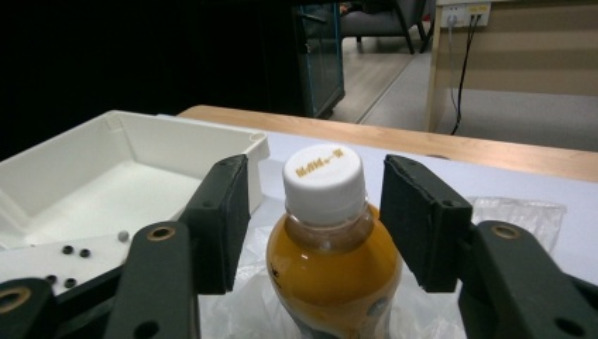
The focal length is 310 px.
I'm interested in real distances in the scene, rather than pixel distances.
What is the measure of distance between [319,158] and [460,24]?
1.430 meters

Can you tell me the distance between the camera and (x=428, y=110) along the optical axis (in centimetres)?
153.5

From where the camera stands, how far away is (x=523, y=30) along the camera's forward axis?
1.159 meters

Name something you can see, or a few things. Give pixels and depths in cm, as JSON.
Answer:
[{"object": "bottle", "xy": [332, 247], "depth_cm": 11.4}]

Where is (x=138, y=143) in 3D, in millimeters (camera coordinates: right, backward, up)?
(-241, -462, 39)

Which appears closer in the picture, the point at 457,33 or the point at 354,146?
the point at 354,146

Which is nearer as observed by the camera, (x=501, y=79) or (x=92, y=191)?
(x=92, y=191)

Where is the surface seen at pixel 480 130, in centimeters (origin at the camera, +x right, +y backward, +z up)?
(102.4, -171.7, 21.6)

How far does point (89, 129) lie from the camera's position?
1.430ft

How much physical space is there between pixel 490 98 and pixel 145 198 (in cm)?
225.2

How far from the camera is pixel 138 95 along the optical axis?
132.4cm

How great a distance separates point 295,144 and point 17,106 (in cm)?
104.0

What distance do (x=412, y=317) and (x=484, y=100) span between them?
2.184 metres

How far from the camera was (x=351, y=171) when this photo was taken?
0.105 m

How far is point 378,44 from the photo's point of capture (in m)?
3.569

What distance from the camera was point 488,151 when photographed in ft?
1.337

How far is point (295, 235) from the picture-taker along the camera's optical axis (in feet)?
0.392

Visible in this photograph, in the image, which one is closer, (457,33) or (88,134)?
(88,134)
